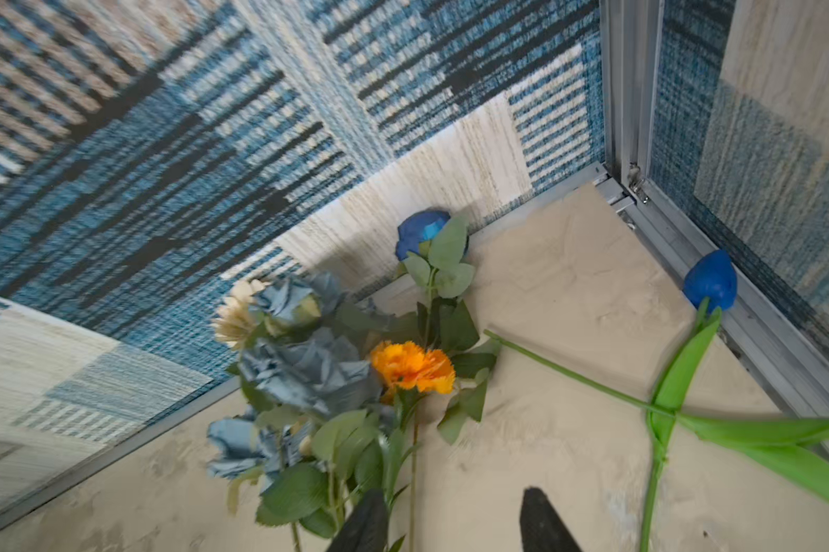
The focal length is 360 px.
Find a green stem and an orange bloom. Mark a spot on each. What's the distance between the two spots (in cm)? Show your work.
Green stem: pixel (635, 402), depth ≈ 26.2 cm
Orange bloom: pixel (411, 367), depth ≈ 27.1 cm
Offset across the image ≈ 16.8 cm
Depth offset = 27.1 - 26.2 = 0.9 cm
Total distance = sqrt(offset across the image^2 + depth offset^2) = sqrt(16.8^2 + 0.9^2) = 16.8 cm
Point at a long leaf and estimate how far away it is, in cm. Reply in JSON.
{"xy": [790, 461], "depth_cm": 21.6}
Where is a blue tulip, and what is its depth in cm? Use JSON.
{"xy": [709, 279], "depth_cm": 26.7}
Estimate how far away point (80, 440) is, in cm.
48.0
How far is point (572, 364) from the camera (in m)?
0.29
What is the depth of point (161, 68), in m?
0.23
